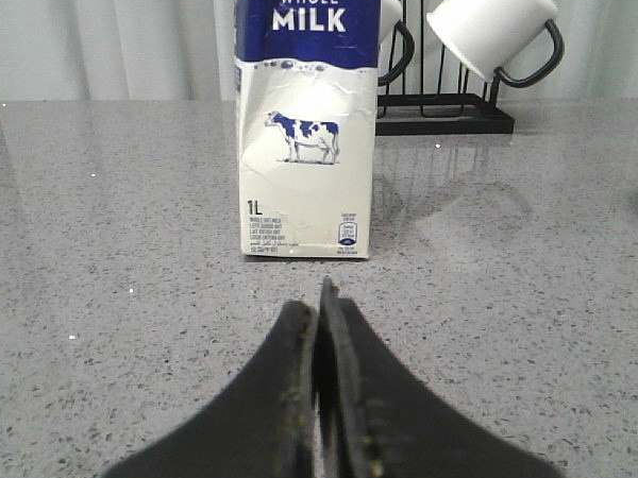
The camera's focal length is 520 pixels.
Q: Which is more close to camera, the spot at pixel (311, 227) or the spot at pixel (156, 189)?
A: the spot at pixel (311, 227)
Q: What depth would a depth sensor at the camera report for the spot at pixel (407, 432)?
A: 6.3 centimeters
Q: Give the depth of the spot at pixel (553, 408) relative to the camera.
A: 20.6 centimeters
Q: At what distance from the camera does the spot at pixel (532, 194) appear?
A: 39.3 centimeters
Q: Tell me the distance from the viewpoint to the spot at pixel (575, 357).
A: 23.1 centimeters
Q: The spot at pixel (156, 189) from the spot at pixel (311, 227), distance?
A: 16.9 centimeters
Q: How far does the camera sit from the spot at pixel (42, 444)?
A: 19.1 centimeters
